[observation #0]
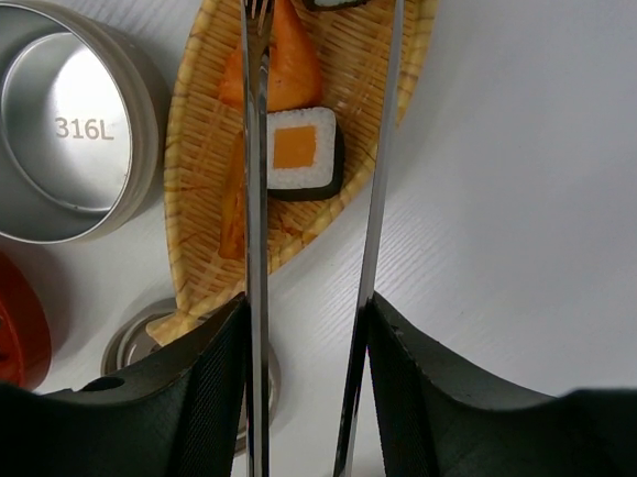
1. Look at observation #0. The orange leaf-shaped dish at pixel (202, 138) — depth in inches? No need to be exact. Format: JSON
{"estimate_in": 9}
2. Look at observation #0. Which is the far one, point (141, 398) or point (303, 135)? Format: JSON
{"estimate": "point (303, 135)"}
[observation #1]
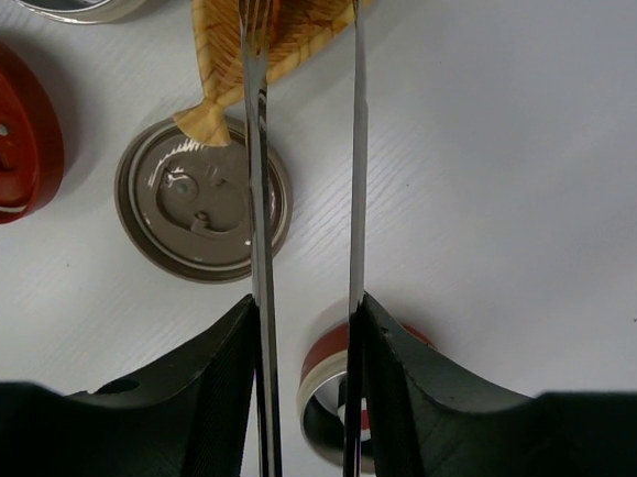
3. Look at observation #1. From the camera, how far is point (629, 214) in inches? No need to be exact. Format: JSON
{"estimate_in": 11}
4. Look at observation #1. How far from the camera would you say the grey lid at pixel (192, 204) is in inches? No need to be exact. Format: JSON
{"estimate_in": 12}
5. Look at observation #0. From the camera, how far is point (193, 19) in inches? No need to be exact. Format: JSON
{"estimate_in": 9}
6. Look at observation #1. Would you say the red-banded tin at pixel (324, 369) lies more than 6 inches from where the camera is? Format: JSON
{"estimate": true}
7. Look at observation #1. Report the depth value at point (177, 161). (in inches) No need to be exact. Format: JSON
{"estimate_in": 11}
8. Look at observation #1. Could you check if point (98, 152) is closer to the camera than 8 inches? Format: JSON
{"estimate": false}
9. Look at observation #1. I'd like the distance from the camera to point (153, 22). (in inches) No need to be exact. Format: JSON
{"estimate_in": 10}
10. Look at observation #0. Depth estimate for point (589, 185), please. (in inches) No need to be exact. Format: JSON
{"estimate_in": 9}
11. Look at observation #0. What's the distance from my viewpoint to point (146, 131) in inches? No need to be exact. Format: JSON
{"estimate_in": 8}
